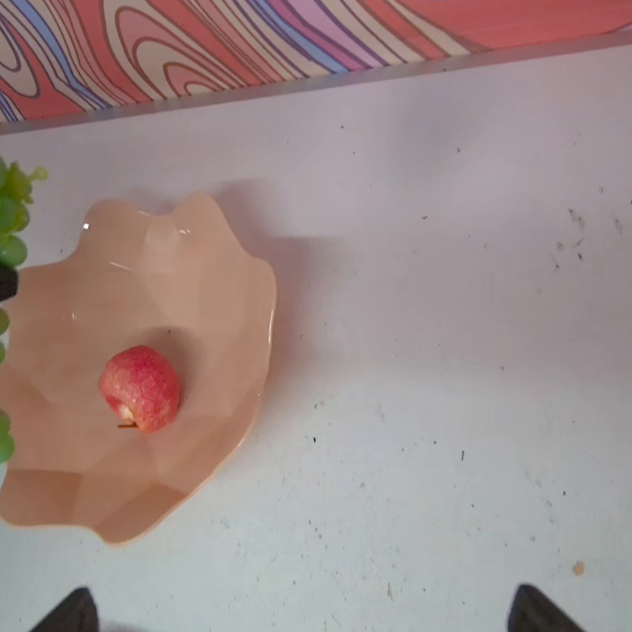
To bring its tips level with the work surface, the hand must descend 8.7 inches.
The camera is 12.7 inches above the work surface.
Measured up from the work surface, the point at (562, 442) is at 0.0 inches.
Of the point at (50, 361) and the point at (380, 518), the point at (50, 361) is higher.
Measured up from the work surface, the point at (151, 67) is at 0.7 inches.
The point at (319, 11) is 1.6 inches above the work surface.
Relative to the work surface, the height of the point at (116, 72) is 0.8 inches.
